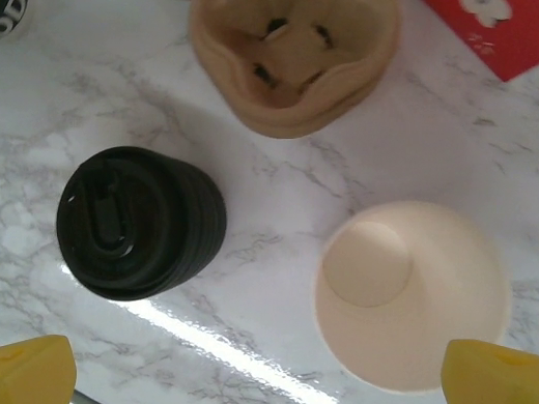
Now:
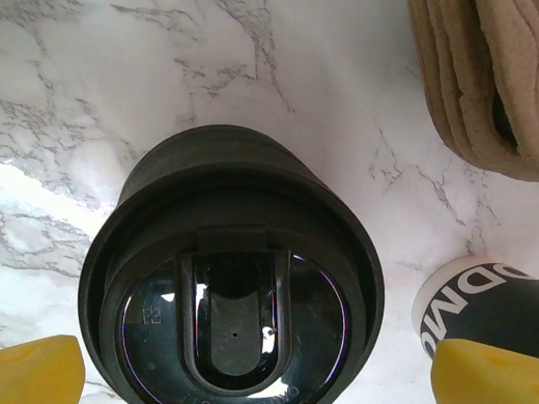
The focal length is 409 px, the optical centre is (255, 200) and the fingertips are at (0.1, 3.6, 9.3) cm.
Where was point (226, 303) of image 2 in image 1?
[100, 202]
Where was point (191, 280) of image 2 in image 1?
[85, 193]
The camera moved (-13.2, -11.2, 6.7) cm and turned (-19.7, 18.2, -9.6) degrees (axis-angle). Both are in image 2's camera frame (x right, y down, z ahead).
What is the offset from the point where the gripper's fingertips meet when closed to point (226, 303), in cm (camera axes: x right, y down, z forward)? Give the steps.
In image 1: (100, 202)
Lens distortion: small
Without the rotation = (100, 202) rotated by (19.7, -18.2, 9.6) degrees = (-82, -9)
Shift in y = -9 - 303 = -312 px
Pixels from centre = -9 - 200 = -209 px
Depth = (focal length × move down - pixels from centre × move ahead) / shift = (409 × (-11.2) - (-209) × 6.7) / (-312) = (-4580.8 - (-1400.3)) / (-312) = -3180.5 / (-312) = 10.2 cm
Right of the camera = (x - centre x) × depth / focal length = (226 - 255) × 10.2 / 409 = -0.7 cm
Down from the camera = (y - centre y) × depth / focal length = (303 - 200) × 10.2 / 409 = 2.6 cm
From the fingertips = (right, down, depth) - fingertips = (-0.7, 2.6, 10.2) - (0.1, 3.6, 9.3) = (-0.8, -1.0, 0.9) cm
If I closed now, would that point be between the fingertips? maybe
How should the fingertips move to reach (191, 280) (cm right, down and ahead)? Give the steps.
In image 1: (85, 193)
Lens distortion: small
Without the rotation = (85, 193) rotated by (19.7, -18.2, 9.6) degrees = (-107, -27)
Shift in y = -27 - 280 = -307 px
Pixels from centre = -27 - 200 = -227 px
Depth = (focal length × move down - pixels from centre × move ahead) / shift = (409 × (-11.2) - (-227) × 6.7) / (-307) = (-4580.8 - (-1520.9)) / (-307) = -3059.9 / (-307) = 10.0 cm
Right of the camera = (x - centre x) × depth / focal length = (191 - 255) × 10.0 / 409 = -1.6 cm
Down from the camera = (y - centre y) × depth / focal length = (280 - 200) × 10.0 / 409 = 2.0 cm
From the fingertips = (right, down, depth) - fingertips = (-1.6, 2.0, 10.0) - (0.1, 3.6, 9.3) = (-1.7, -1.6, 0.7) cm
If I closed now, would that point be between the fingertips? maybe
